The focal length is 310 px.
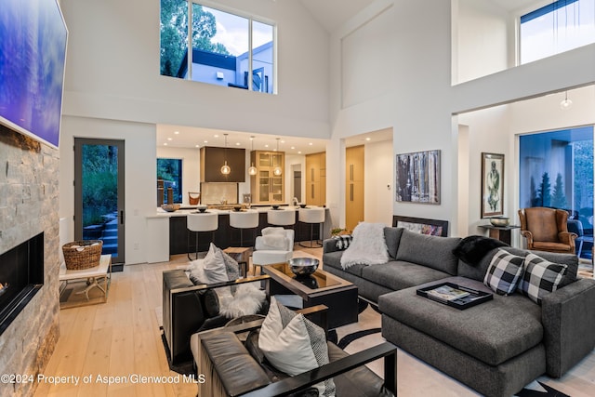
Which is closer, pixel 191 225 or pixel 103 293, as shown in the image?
pixel 103 293

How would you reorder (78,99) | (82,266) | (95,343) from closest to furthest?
(95,343) → (82,266) → (78,99)

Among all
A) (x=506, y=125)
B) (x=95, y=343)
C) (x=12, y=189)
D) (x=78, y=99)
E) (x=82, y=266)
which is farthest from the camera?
(x=506, y=125)

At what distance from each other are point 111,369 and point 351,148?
7726mm

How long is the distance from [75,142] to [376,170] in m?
6.65

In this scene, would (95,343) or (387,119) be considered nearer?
(95,343)

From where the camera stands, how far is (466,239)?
3439 millimetres

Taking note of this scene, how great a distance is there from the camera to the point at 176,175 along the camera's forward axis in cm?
983

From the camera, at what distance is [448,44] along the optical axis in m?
4.93

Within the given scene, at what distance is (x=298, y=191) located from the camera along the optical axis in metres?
11.5

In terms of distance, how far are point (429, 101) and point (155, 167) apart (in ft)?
16.8

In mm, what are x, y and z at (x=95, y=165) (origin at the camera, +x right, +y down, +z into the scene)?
(-3549, -571, 5395)

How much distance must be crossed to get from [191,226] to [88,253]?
80.5 inches

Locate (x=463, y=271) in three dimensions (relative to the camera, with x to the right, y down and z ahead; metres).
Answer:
(1.82, 0.81, 3.38)

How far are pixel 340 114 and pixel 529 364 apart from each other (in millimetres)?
6170

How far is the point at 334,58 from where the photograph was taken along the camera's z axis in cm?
766

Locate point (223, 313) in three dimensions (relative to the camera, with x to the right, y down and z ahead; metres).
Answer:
(-0.61, 0.95, 2.53)

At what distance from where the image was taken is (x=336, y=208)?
7535mm

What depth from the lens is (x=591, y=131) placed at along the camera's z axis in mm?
5281

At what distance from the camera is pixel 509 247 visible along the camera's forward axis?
3193mm

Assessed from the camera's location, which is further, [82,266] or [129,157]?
[129,157]

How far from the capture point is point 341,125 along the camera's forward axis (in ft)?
24.3

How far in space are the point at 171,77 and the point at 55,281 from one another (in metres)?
4.40
